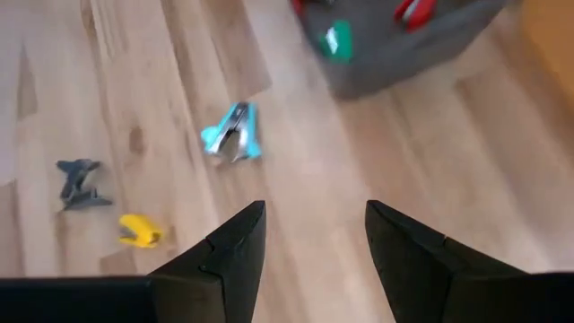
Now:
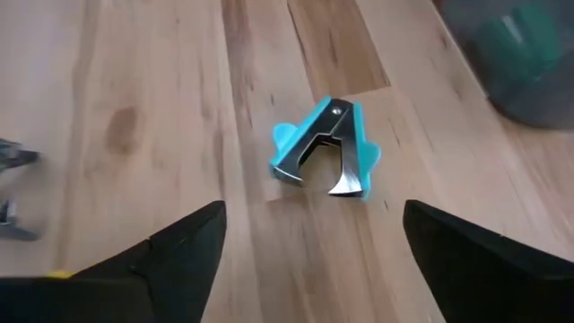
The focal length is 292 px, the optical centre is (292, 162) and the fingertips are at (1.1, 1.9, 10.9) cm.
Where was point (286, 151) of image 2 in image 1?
[211, 142]
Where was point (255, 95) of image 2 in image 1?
[200, 107]
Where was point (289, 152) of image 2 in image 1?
[213, 142]
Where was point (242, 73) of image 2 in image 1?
[191, 94]
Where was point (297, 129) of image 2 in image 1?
[217, 129]
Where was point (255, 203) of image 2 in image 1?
[209, 168]
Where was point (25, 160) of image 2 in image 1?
[94, 166]
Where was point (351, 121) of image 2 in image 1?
[245, 117]
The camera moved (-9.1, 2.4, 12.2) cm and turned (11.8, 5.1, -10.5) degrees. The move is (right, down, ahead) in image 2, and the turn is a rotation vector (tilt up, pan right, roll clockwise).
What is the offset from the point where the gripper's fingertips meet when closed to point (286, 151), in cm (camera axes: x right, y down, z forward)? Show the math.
Match in image 1: (211, 142)
Lens distortion: small
Without the rotation = (211, 142) rotated by (-11.8, -5.1, 10.5) degrees = (182, 185)
Shift in x = 182 − 286 = -104 px
Pixels from centre = 182 − 292 = -110 px
Depth = (focal length × move right − pixels from centre × move ahead) ÷ shift = (292 × (-9.1) − (-110) × 12.2) ÷ (-104) = (-2657.2 − (-1342)) ÷ (-104) = -1315.2 ÷ (-104) = 12.6 cm
Right of the camera = (x − centre x) × depth ÷ focal length = (286 − 292) × 12.6 ÷ 292 = -0.3 cm
Down from the camera = (y − centre y) × depth ÷ focal length = (151 − 162) × 12.6 ÷ 292 = -0.5 cm
From the fingertips = (right, down, depth) − fingertips = (-0.3, -0.5, 12.6) − (1.1, 1.9, 10.9) = (-1.4, -2.4, 1.7) cm
Between the fingers? no
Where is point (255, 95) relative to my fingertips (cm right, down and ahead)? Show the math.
Match in image 1: (200, 107)
Lens distortion: small
Without the rotation = (200, 107) rotated by (-11.8, -5.1, 10.5) degrees = (179, 148)
Shift in x = 179 − 255 = -76 px
Pixels from centre = 179 − 292 = -113 px
Depth = (focal length × move right − pixels from centre × move ahead) ÷ shift = (292 × (-9.1) − (-113) × 12.2) ÷ (-76) = (-2657.2 − (-1378.6)) ÷ (-76) = -1278.6 ÷ (-76) = 16.8 cm
Right of the camera = (x − centre x) × depth ÷ focal length = (255 − 292) × 16.8 ÷ 292 = -2.1 cm
Down from the camera = (y − centre y) × depth ÷ focal length = (95 − 162) × 16.8 ÷ 292 = -3.9 cm
From the fingertips = (right, down, depth) − fingertips = (-2.1, -3.9, 16.8) − (1.1, 1.9, 10.9) = (-3.2, -5.8, 5.9) cm
Between the fingers? no
